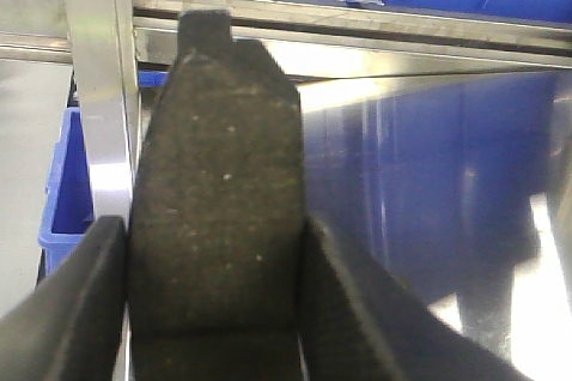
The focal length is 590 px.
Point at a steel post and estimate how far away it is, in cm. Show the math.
Pixel: (92, 24)
Edges: (68, 34), (131, 28)
Size in the image = sqrt((131 - 68)^2 + (34 - 28)^2) = 63 px
Real size ≈ 6.2 cm
Depth = focal length * real size / size in the image = 590 * 6.2 / 63 = 58.1 cm
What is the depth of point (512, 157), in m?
0.546
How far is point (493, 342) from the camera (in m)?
0.378
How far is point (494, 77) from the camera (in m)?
0.678
